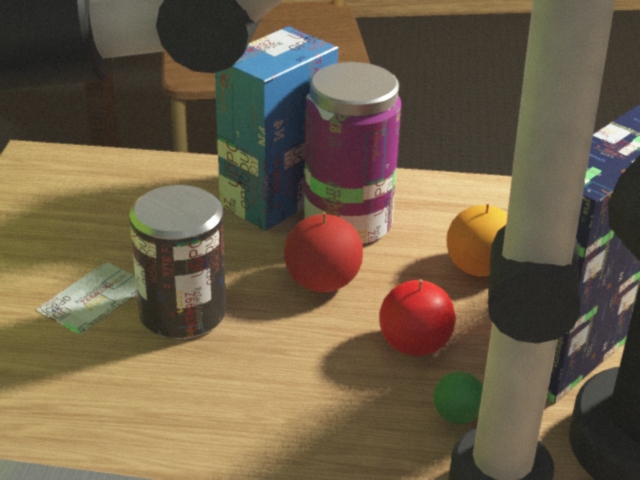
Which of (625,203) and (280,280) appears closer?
(625,203)

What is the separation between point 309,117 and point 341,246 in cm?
12.3

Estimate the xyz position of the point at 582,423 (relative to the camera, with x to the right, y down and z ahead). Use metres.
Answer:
(0.191, 0.133, 0.801)

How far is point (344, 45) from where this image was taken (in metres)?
2.401

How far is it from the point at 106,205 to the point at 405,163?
1.868 metres

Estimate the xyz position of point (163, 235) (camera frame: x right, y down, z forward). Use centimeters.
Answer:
(-12.1, -0.3, 85.3)

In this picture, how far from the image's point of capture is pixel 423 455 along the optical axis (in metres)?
0.817

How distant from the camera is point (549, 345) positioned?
687mm

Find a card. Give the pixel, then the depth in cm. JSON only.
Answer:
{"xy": [91, 298], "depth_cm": 95.7}

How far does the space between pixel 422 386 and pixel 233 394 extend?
15.0 centimetres

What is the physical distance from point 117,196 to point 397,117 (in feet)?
0.984

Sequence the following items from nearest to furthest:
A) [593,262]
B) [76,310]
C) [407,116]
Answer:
[593,262]
[76,310]
[407,116]

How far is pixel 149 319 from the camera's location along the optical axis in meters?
0.911

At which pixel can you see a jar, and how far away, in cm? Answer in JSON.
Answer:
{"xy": [352, 146], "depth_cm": 96.1}

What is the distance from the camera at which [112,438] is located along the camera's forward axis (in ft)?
2.703

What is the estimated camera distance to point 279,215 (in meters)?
1.052

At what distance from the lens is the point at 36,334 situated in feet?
3.012

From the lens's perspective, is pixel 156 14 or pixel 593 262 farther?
pixel 593 262

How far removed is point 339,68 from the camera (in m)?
0.990
